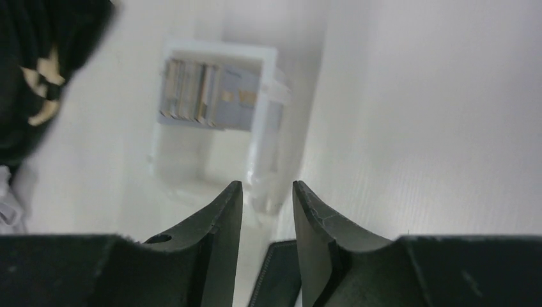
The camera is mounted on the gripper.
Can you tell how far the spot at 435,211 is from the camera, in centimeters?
27.0 centimeters or so.
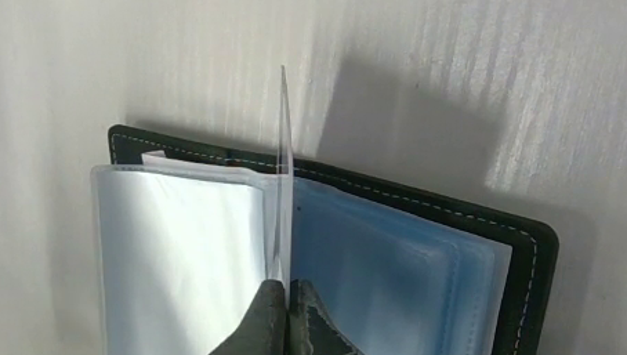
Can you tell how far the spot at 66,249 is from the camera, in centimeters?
26.6 centimeters or so.
